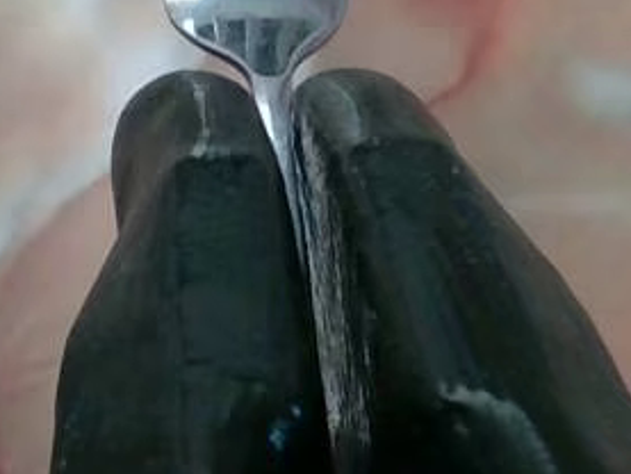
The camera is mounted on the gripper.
The camera sees the spot at pixel x=249, y=203 at a depth of 7.3 cm.
The range from the camera to the spot at pixel x=60, y=48 is 15.0 cm.
Along the optical axis, the spot at pixel x=12, y=342 is offset behind the spot at pixel x=342, y=244 by 5.0 cm.
From where the picture was taken, the spot at pixel x=315, y=352 is about 6.7 cm away.
The camera is separated from the spot at pixel x=522, y=119 by 14.4 cm.
The actual distance between the spot at pixel x=347, y=397 and the spot at pixel x=342, y=244 is close to 1.1 cm.
